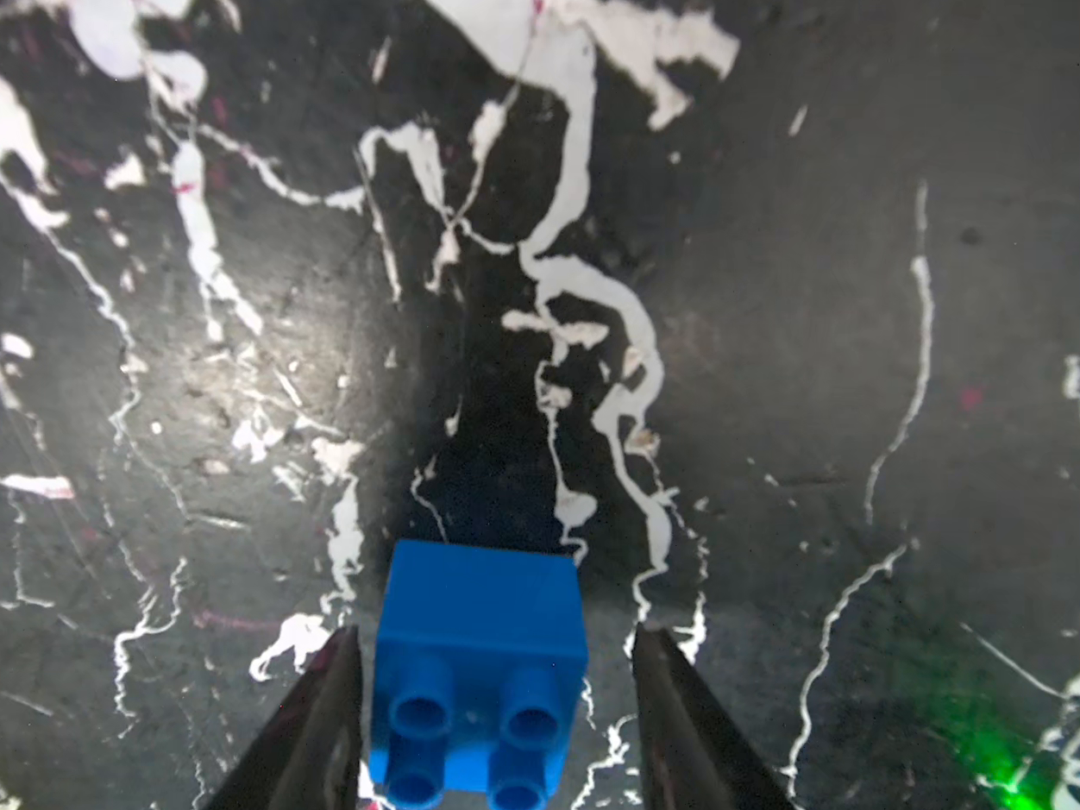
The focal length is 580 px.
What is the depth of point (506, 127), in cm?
7.6
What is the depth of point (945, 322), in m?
0.086
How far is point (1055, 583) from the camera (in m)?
0.105
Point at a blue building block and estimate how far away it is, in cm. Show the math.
Pixel: (484, 656)
Edge pixels: (374, 672), (579, 693)
Size in pixels = √((579 - 374)² + (693 - 672)²) = 206 px
Real size ≈ 3.0 cm
Depth = focal length × real size / size in pixels = 580 × 3.0 / 206 = 8.4 cm
